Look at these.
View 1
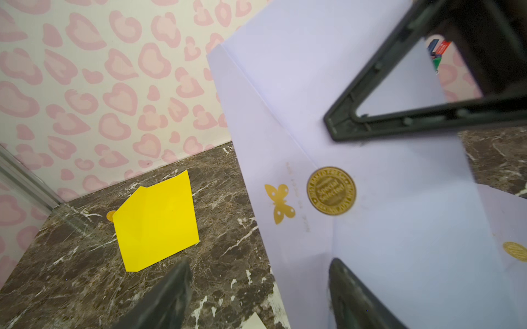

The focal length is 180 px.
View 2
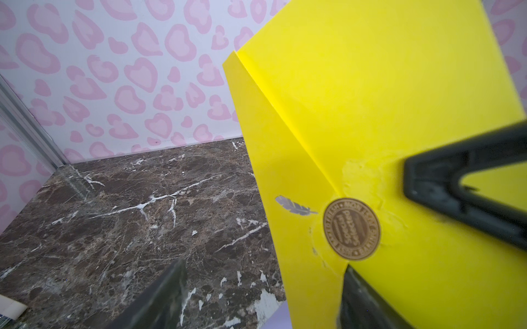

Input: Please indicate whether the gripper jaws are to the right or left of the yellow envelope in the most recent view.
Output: left
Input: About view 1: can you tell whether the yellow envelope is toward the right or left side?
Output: left
